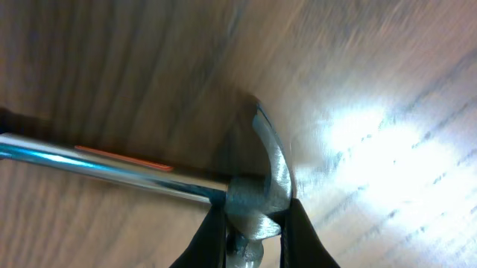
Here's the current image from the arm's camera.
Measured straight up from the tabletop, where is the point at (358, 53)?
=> 0 millimetres
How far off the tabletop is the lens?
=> 79 millimetres
